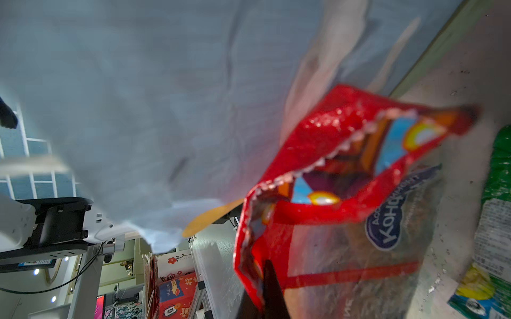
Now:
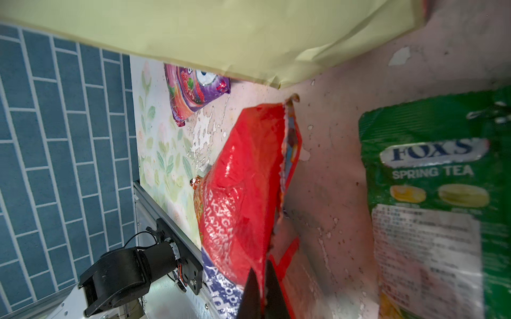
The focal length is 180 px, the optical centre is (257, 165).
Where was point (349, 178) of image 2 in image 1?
[464, 177]
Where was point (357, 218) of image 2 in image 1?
[460, 210]
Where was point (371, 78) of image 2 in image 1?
out of view
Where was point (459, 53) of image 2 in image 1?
out of view
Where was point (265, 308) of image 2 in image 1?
on the gripper
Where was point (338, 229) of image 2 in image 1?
[436, 215]
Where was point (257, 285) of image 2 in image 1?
on the gripper
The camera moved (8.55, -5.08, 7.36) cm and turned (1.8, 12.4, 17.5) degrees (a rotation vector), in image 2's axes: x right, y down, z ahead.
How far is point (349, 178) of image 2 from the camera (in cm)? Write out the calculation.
In image 1: (464, 177)
Lens distortion: small
With the camera's turn undone = (464, 177) rotated by (-1.8, -12.4, -17.5) degrees = (387, 134)
Shift in y = 134 − 178 = -44 px
Pixels from centre = 134 − 165 = -31 px
Depth = (focal length × move down − pixels from centre × move ahead) / shift = (180 × (-5.08) − (-31) × 7.36) / (-44) = (-914.4 − (-228.16)) / (-44) = -686.24 / (-44) = 15.6 cm
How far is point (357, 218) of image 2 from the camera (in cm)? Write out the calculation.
In image 1: (460, 210)
Lens distortion: small
With the camera's turn undone = (460, 210) rotated by (-1.8, -12.4, -17.5) degrees = (392, 160)
Shift in y = 160 − 218 = -58 px
Pixels from centre = 160 − 165 = -5 px
Depth = (focal length × move down − pixels from centre × move ahead) / shift = (180 × (-5.08) − (-5) × 7.36) / (-58) = (-914.4 − (-36.8)) / (-58) = -877.6 / (-58) = 15.1 cm
